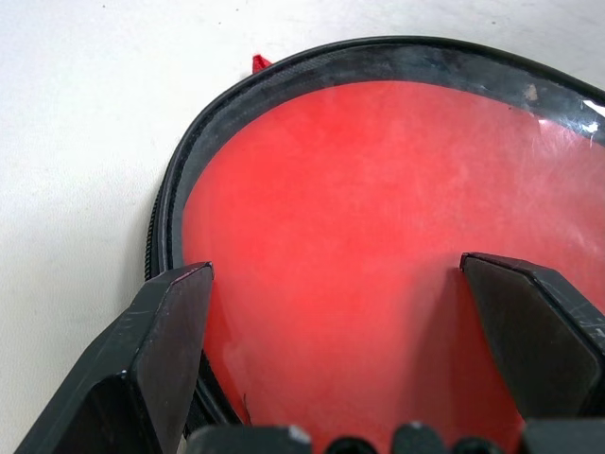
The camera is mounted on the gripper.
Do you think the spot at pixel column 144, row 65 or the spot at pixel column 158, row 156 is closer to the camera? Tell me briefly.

Going with the spot at pixel column 158, row 156.

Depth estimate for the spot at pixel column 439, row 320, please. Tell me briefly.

Roughly 99 mm.

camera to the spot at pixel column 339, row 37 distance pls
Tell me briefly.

Roughly 185 mm from the viewpoint.

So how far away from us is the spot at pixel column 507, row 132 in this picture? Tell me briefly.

The camera is 134 mm from the spot at pixel column 507, row 132.

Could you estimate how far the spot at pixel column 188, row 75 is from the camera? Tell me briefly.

Roughly 166 mm.

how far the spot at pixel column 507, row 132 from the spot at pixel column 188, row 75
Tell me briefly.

I get 135 mm.

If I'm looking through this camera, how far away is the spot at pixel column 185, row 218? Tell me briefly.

That's 111 mm.

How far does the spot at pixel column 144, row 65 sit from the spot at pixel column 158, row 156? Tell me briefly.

It's about 56 mm.

